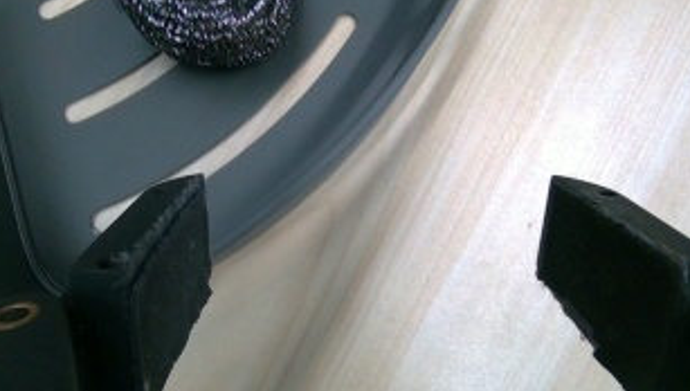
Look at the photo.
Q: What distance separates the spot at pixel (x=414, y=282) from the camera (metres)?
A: 0.17 metres
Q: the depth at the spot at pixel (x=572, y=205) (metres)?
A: 0.09 metres
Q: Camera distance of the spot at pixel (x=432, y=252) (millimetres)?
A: 173 millimetres
